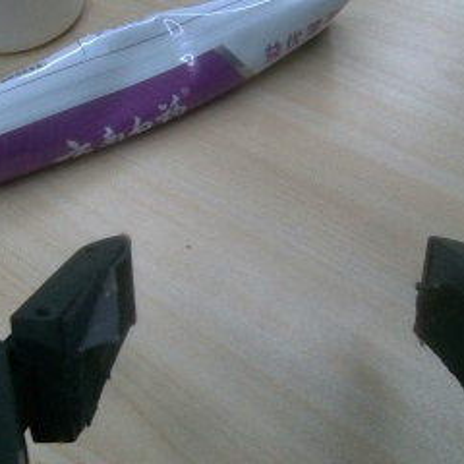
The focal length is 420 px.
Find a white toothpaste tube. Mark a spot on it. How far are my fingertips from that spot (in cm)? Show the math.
Where the fingertips would meet: pixel (269, 264), depth ≈ 11.2 cm
White toothpaste tube: pixel (142, 72), depth ≈ 15.7 cm
Forward = object depth - fingertip depth = 15.7 - 11.2 = 4.5 cm
Right of the fingertips ≈ -4.4 cm
Down from the fingertips ≈ -6.9 cm
Distance = sqrt(forward^2 + right^2 + down^2) = sqrt(4.5^2 + (-4.4)^2 + (-6.9)^2) = 9.3 cm
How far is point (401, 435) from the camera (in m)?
0.12
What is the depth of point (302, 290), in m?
0.14
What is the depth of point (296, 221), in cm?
15.5
